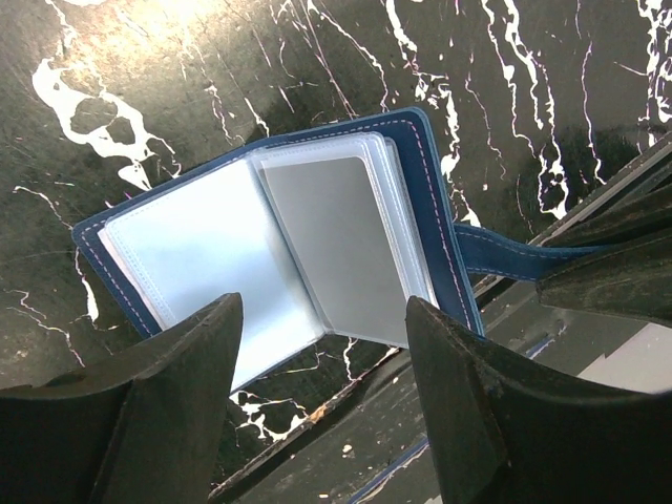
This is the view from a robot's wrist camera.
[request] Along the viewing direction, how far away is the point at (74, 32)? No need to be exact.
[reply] 14 cm
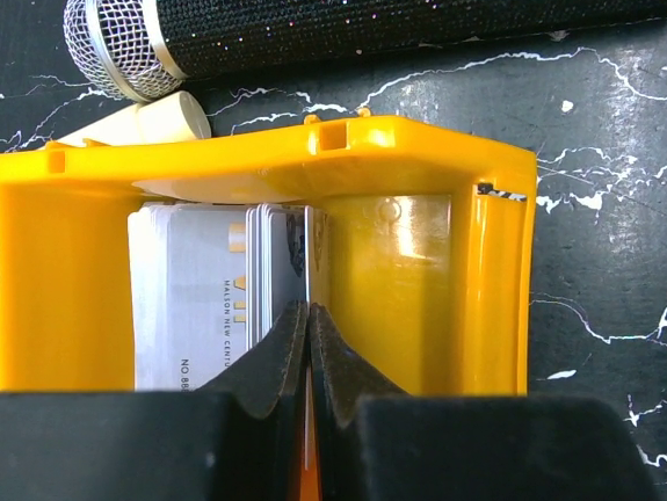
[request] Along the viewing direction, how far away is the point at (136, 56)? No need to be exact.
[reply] 17 cm
